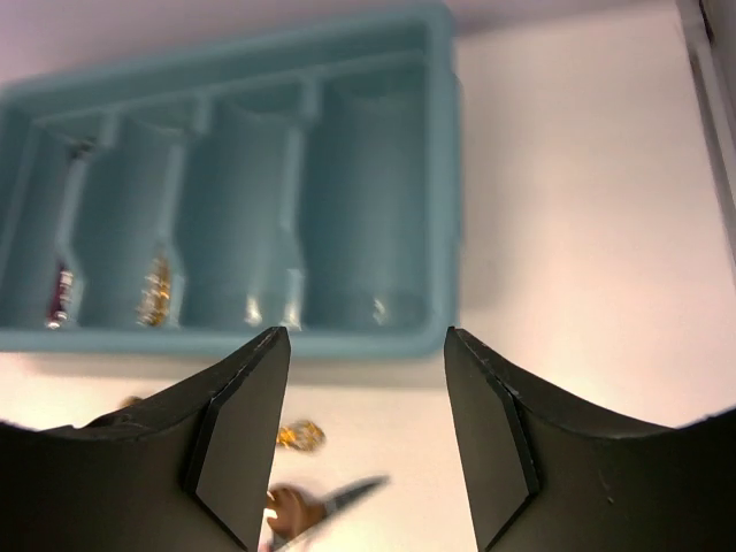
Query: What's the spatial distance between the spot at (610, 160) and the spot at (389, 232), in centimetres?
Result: 20.1 cm
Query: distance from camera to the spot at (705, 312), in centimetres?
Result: 33.9 cm
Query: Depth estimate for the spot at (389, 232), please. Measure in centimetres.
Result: 41.5 cm
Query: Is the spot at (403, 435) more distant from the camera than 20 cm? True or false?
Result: true
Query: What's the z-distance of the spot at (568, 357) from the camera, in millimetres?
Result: 356 mm
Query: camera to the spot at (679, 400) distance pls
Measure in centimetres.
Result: 32.9 cm
